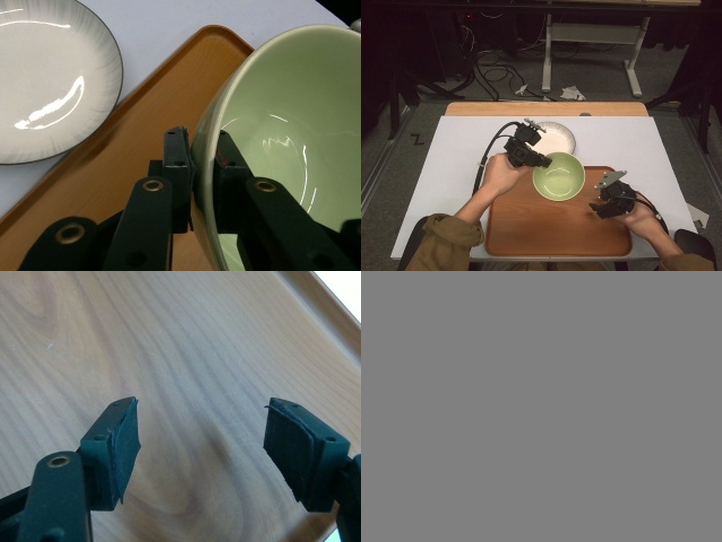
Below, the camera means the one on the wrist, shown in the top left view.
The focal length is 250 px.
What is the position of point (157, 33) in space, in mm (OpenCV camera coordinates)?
(-28, -124, 297)

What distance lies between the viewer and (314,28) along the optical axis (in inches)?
3.77

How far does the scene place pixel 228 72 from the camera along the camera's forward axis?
305 millimetres

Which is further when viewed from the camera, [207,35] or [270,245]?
[207,35]

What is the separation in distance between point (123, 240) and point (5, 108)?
228 mm

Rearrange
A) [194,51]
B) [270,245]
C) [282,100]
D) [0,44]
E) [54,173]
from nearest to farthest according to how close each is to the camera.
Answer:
[270,245] → [282,100] → [54,173] → [0,44] → [194,51]

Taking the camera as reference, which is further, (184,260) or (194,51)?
(194,51)

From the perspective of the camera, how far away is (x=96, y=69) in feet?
0.819

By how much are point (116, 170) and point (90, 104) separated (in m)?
0.070

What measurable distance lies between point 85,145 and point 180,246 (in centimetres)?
13.1

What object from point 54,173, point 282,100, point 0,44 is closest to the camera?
point 282,100

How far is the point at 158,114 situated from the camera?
10.36 inches

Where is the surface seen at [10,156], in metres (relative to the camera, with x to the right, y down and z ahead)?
(-0.140, 0.017, 0.195)

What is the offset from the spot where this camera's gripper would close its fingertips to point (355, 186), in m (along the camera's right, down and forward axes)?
(0.087, 0.019, 0.018)

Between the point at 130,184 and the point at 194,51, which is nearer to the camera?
the point at 130,184

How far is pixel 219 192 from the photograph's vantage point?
0.076 metres

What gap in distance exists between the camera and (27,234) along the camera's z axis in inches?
7.78

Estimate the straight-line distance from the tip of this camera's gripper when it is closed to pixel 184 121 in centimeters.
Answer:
15.8

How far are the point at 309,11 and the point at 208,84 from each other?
242 millimetres

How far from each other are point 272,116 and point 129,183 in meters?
0.145

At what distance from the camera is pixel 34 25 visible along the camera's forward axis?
24.4 centimetres

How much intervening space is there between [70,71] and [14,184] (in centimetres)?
11.9

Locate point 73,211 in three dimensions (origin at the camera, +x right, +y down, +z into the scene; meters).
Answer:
(-0.094, 0.068, 0.212)

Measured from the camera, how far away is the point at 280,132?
0.511 ft

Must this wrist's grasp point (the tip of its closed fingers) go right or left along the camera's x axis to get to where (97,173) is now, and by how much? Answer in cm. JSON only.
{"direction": "left", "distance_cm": 8.3}

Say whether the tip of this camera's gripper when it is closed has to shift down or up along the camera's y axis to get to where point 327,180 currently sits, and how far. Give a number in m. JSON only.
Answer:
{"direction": "down", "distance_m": 0.019}

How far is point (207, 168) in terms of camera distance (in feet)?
0.260
